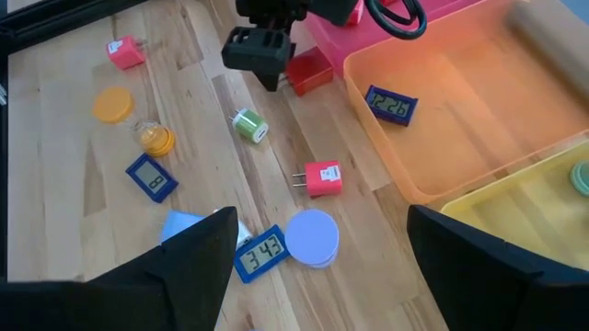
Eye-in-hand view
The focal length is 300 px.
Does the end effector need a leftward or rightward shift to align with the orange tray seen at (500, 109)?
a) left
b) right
b)
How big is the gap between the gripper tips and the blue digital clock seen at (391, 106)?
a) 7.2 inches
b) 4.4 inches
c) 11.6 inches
c)
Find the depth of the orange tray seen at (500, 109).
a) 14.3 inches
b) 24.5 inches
a)
